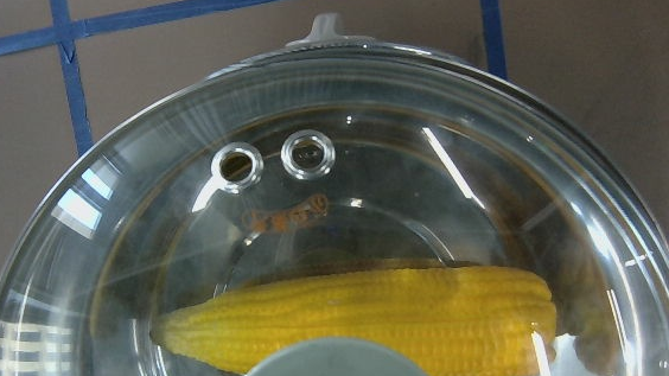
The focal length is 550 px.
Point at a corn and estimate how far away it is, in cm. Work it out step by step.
Pixel: (464, 324)
Edges: (154, 329), (554, 321)
Span in the image = √((554 - 154)² + (329 - 321)²) = 400 px
Real span ≈ 17.1 cm
Distance = focal length · real span / span in the image = 550 · 17.1 / 400 = 23.5 cm
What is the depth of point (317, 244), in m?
0.27
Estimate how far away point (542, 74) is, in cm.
30.7
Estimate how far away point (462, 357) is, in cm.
22.7
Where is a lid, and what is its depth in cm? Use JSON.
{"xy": [362, 155], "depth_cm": 22.9}
